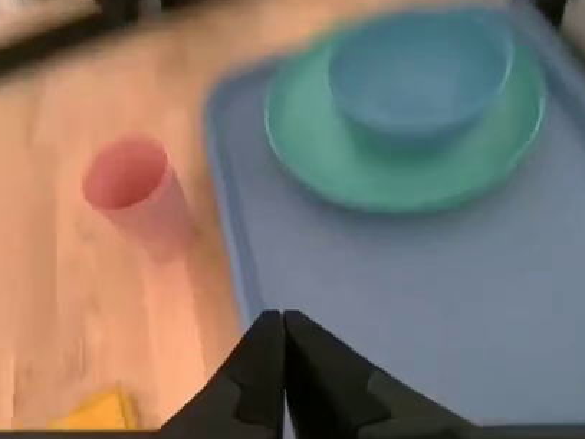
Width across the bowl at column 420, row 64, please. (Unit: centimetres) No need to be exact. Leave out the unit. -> 15
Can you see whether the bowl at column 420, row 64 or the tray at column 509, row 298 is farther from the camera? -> bowl
